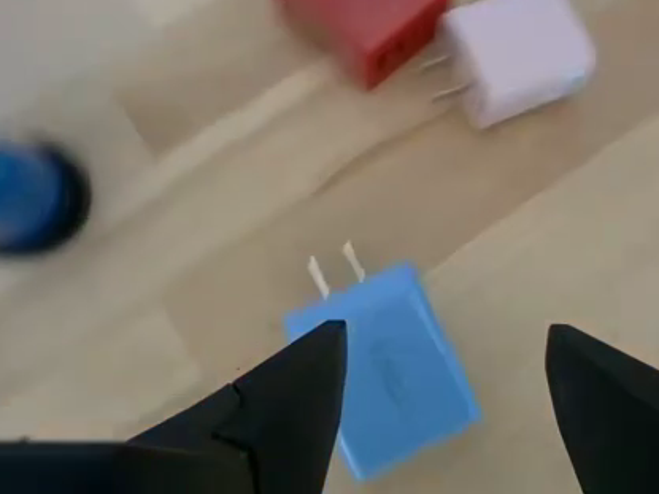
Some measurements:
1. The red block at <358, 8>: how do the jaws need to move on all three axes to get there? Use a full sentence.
In the end effector's own frame, reaching the red block at <358, 8> takes a move of 2.4 cm left, 7.5 cm up and 10.4 cm forward.
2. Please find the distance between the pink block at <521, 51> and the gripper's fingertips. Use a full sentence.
The pink block at <521, 51> is located 12.2 cm from the end effector's fingertips.
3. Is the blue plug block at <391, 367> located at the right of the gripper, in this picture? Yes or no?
No.
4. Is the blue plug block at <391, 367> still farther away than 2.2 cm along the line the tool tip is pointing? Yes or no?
Yes.
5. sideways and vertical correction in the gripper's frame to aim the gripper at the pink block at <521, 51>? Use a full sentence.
To center the pink block at <521, 51> on the tool axis, the gripper moves 3.4 cm right and 6.1 cm up.
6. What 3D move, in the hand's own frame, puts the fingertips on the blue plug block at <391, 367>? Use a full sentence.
The hand-frame displacement from the fingertips to the blue plug block at <391, 367> is 1.2 cm left, 3.1 cm down and 4.0 cm forward.
